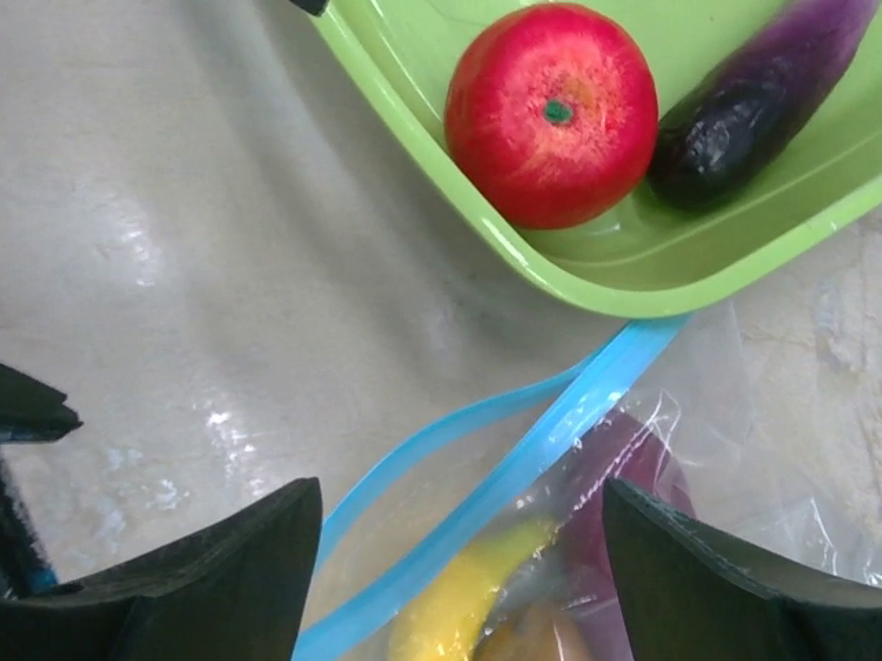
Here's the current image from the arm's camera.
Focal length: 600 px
- Which side of the fingers is the red apple near (550, 117) on, and how far over? I need it in cm.
- Right: 2.9 cm
- Which side of the fingers is the yellow banana near (436, 630) on, and how far over? I need it in cm.
- Left: 1.1 cm
- Which side of the fingers is the blue zipper strip near (623, 358) on, and how far over? I need it in cm.
- Right: 5.0 cm
- Which side of the fingers is the purple eggplant near (740, 116) on, and how far over? I need it in cm.
- Right: 10.7 cm
